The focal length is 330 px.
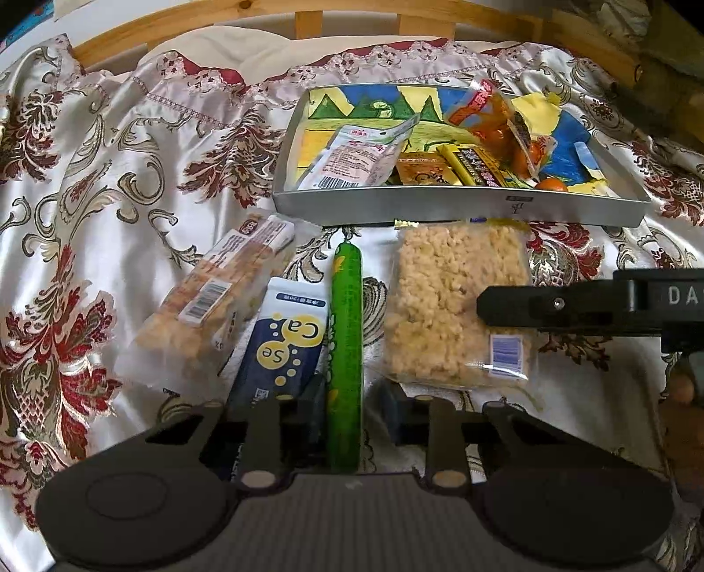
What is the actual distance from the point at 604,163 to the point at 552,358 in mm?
273

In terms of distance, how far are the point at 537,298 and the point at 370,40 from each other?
0.516 meters

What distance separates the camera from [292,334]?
164 mm

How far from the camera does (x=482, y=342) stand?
5.73 inches

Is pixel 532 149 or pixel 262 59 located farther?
pixel 262 59

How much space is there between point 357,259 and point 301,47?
17.32 inches

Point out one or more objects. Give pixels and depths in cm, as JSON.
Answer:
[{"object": "silver tray", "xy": [440, 205], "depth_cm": 22.5}, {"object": "green sausage stick", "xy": [346, 352], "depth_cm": 15.5}, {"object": "biscuit pack", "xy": [211, 304], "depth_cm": 15.1}, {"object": "satin bedspread", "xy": [132, 185], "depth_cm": 21.5}]

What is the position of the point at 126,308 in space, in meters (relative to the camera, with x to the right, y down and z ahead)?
(-0.128, 0.001, 0.150)

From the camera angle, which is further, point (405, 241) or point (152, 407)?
point (405, 241)

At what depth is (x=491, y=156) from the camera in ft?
0.905

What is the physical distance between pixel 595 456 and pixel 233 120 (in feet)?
1.537

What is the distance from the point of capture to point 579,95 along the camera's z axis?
1.087 feet

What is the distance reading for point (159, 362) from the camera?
132 millimetres

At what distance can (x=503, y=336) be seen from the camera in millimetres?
145

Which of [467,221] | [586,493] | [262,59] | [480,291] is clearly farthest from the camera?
[262,59]

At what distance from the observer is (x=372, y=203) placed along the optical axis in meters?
0.225

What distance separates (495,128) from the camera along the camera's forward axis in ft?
0.872

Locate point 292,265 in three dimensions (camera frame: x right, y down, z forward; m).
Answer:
(-0.043, -0.027, 0.219)
